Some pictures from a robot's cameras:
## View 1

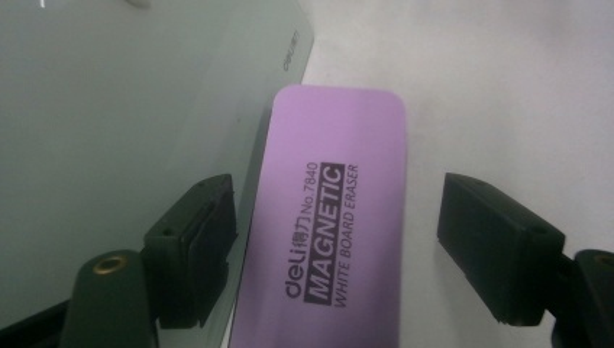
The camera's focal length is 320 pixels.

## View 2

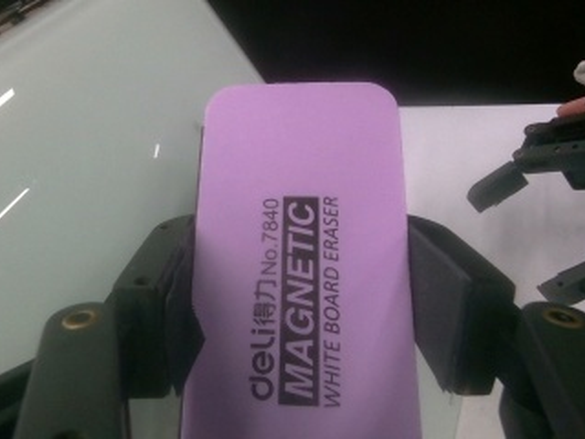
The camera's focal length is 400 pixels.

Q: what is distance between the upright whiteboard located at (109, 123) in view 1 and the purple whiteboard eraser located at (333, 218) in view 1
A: about 69mm
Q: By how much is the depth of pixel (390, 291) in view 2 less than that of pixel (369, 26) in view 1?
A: 82mm
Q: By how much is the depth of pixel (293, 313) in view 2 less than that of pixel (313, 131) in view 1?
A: 36mm
